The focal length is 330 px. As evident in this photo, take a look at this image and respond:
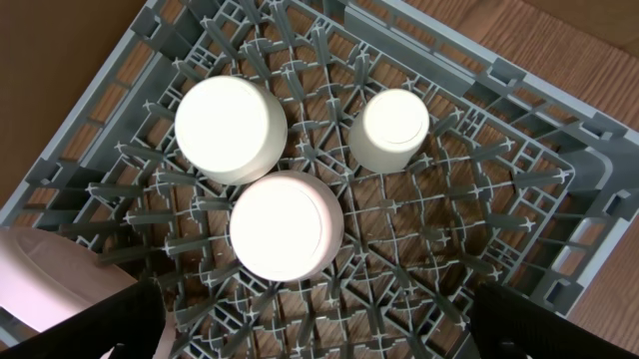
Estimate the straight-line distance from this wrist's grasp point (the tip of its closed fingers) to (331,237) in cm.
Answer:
21.2

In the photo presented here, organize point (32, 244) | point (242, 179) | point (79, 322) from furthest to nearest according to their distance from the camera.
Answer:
point (242, 179)
point (32, 244)
point (79, 322)

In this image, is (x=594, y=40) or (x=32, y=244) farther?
(x=594, y=40)

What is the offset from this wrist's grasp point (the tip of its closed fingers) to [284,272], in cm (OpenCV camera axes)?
(-3.0, 5.3, 20.6)

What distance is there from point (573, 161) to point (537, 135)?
4.5 centimetres

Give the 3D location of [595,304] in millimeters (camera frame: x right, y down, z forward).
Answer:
(304, 138, 350)

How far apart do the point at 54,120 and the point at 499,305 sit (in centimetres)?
53.1

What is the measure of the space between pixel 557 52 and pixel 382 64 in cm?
20.6

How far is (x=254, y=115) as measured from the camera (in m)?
0.319

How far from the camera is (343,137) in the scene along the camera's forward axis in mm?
389

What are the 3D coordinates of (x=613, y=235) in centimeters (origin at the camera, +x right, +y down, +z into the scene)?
(25.2, 4.9, 27.2)

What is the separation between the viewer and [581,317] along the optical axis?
0.350 metres

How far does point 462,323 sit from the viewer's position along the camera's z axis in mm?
314

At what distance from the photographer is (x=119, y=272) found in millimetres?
319

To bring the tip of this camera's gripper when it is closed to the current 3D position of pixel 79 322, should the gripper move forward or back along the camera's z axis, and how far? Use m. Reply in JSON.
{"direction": "back", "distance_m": 0.029}

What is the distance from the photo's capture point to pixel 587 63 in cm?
37.7

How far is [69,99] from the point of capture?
42.6 cm

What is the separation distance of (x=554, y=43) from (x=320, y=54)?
11.06 inches

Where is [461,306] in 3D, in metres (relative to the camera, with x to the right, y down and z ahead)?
(0.161, 0.143, 0.356)

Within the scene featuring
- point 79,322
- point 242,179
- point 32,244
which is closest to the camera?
point 79,322

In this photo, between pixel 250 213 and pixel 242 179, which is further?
pixel 242 179

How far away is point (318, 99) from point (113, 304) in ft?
1.166

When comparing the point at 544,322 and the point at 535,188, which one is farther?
the point at 535,188

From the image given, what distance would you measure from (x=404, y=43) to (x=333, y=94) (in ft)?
0.320

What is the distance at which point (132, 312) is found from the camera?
0.079 metres

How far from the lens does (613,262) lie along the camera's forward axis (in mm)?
352

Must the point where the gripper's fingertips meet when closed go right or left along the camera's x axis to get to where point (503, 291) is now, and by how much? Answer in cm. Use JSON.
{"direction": "right", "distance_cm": 4.8}
